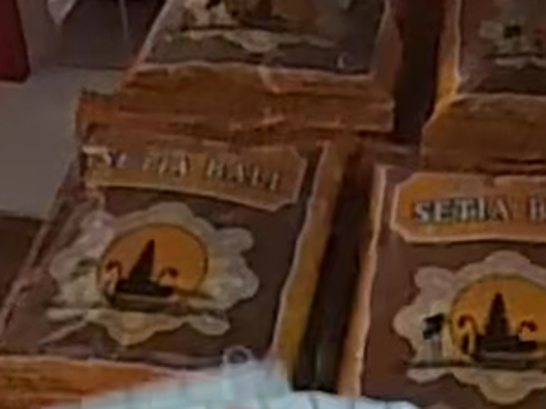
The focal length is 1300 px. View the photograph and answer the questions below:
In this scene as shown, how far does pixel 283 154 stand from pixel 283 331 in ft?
0.315

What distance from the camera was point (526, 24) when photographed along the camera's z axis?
628 mm

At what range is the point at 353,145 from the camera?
2.017ft

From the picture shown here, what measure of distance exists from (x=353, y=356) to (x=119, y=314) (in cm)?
9.7

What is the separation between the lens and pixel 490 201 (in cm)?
56.8

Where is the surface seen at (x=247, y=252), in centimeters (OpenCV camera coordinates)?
(-1.0, 2.0, 55.6)

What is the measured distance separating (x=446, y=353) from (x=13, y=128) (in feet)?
1.251

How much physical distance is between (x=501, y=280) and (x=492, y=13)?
16.1 centimetres

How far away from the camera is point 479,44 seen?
623mm

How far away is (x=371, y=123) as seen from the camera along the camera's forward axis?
61.4 centimetres

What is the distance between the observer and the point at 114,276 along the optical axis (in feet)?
1.812

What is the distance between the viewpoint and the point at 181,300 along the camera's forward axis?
539 mm

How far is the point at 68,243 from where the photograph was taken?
569 millimetres

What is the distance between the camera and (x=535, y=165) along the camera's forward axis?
0.581m

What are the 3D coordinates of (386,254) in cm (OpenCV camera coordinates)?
(4.9, 2.2, 56.1)

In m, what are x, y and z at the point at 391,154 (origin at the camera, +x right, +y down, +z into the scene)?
(0.056, -0.024, 0.616)
